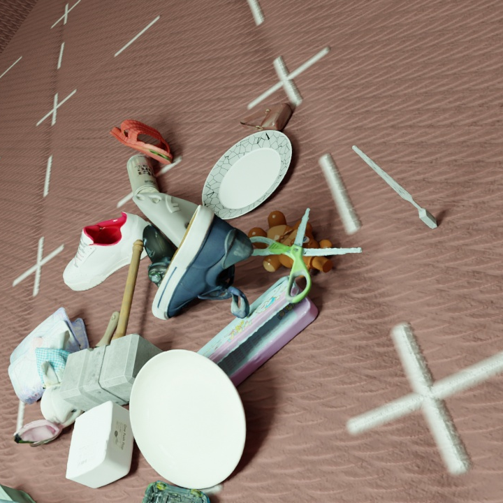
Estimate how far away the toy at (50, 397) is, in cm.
110.9
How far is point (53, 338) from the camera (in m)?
1.177
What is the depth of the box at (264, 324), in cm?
90.2
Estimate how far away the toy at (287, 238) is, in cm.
92.3
